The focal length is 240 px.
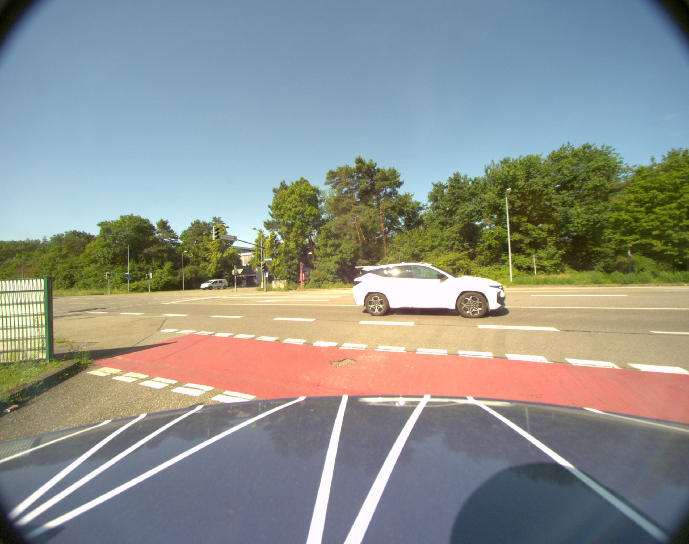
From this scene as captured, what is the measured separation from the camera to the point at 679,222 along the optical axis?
16.5m

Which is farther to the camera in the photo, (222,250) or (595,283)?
(222,250)

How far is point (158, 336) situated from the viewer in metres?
6.84

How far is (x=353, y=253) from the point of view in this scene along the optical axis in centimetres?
3002

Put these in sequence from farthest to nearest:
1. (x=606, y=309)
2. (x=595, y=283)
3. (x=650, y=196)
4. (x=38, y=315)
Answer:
(x=650, y=196) > (x=595, y=283) > (x=606, y=309) > (x=38, y=315)

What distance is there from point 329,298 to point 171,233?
2094 inches

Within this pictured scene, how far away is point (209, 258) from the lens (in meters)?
48.5

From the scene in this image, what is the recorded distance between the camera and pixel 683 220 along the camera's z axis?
16.5 metres

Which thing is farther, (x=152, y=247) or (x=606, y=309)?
(x=152, y=247)

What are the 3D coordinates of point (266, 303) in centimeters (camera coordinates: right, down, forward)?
(-432, 157, 1322)

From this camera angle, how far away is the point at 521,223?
26.9 metres

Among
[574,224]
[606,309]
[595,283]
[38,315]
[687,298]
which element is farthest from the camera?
[574,224]

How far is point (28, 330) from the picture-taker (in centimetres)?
415

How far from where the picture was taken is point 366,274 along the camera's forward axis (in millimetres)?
8802

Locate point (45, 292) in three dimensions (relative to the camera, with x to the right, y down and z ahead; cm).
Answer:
(-523, 31, 421)

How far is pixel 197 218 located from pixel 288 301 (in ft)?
200

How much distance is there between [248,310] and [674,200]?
97.2 ft

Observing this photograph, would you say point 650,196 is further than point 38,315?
Yes

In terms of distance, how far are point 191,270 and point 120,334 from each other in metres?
47.5

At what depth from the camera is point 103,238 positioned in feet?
154

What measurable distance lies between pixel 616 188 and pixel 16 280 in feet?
375

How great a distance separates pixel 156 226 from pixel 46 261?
26428mm

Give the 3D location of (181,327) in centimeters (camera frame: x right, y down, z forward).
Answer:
(-542, 173, 796)
